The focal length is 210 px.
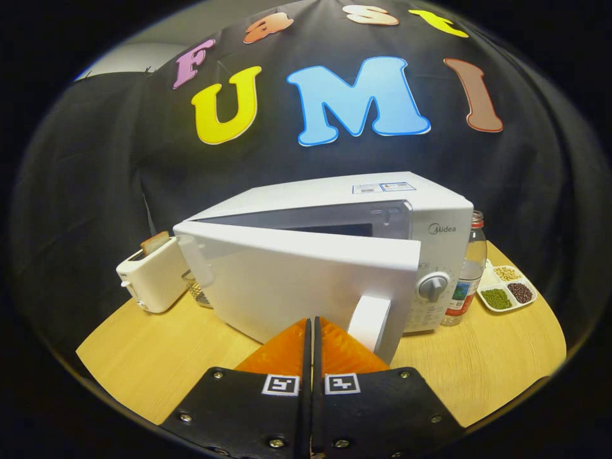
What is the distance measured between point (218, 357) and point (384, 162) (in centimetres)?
60.8

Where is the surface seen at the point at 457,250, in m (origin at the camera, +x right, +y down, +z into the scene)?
(0.162, 0.025, 0.180)

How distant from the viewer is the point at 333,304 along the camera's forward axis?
5.58 inches

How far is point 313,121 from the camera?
496 millimetres

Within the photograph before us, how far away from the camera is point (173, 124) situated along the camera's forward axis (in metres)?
0.649

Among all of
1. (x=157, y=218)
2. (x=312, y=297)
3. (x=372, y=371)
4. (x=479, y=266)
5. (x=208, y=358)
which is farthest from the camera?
(x=157, y=218)

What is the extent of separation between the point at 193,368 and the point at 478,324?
50.8 cm

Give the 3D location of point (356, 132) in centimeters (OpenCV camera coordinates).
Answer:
(12.6, -28.6, 47.2)

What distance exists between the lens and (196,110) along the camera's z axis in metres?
0.601

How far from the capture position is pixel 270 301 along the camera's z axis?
0.609 feet

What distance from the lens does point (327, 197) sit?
0.256m

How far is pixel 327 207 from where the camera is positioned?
0.228 metres

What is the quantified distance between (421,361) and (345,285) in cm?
23.6

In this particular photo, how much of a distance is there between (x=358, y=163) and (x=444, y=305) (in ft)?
1.404

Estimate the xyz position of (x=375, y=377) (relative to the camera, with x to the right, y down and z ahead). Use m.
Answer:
(0.027, 0.067, 0.060)

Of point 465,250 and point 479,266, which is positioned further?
point 479,266

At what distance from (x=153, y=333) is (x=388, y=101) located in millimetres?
881

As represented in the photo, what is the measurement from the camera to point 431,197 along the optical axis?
188 mm

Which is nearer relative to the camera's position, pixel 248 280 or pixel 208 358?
pixel 248 280

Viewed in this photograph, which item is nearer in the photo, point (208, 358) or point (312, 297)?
point (312, 297)

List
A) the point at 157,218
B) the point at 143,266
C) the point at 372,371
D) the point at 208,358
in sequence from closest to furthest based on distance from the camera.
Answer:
the point at 372,371 → the point at 208,358 → the point at 143,266 → the point at 157,218

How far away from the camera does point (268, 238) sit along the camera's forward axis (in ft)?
0.533

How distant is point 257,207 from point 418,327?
30.7 centimetres
